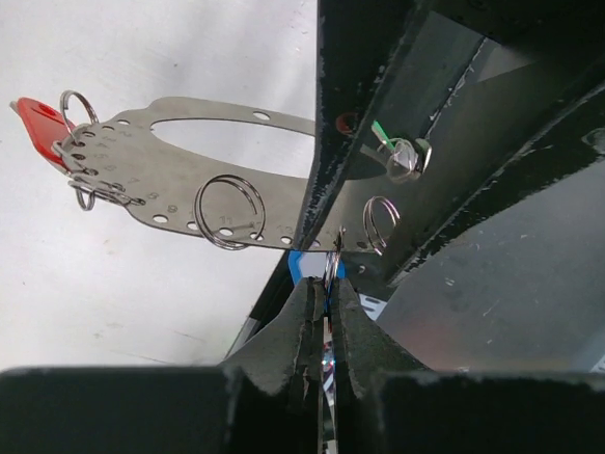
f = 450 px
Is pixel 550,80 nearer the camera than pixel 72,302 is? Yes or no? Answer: Yes.
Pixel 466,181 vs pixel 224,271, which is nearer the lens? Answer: Pixel 466,181.
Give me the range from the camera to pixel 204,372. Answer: About 0.035 meters.
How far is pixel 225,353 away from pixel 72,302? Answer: About 0.152 meters.
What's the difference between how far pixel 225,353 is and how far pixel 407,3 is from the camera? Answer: About 0.407 meters.
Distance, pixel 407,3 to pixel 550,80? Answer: About 0.028 meters.
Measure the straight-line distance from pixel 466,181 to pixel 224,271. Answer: About 0.350 meters.
